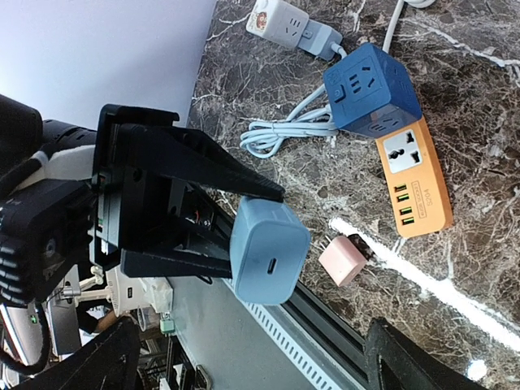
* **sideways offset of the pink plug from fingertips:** 3.8 inches to the right
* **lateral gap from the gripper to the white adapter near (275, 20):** 1.0 inches to the right
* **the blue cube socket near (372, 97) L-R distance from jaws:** 3.6 inches to the right
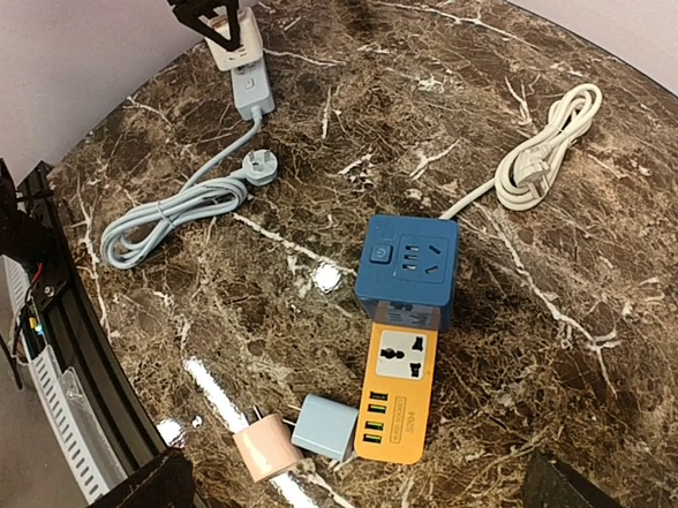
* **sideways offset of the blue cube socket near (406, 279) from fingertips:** 1.1 inches to the right
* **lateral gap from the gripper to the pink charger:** 2.8 inches to the left
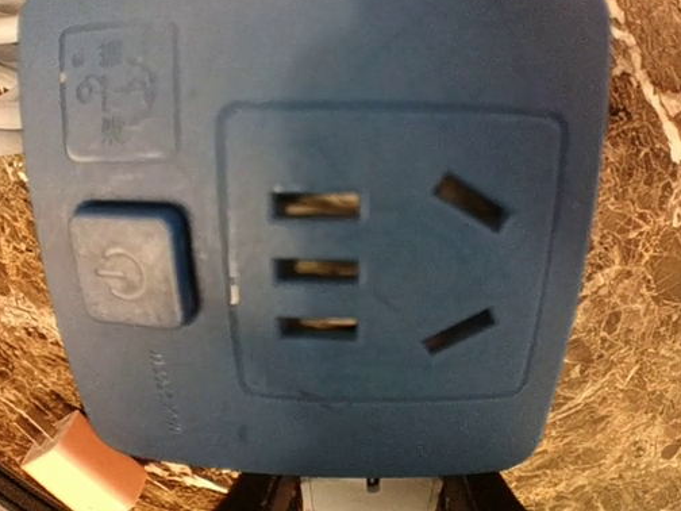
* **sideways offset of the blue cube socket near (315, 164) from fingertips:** 0.2 inches to the left
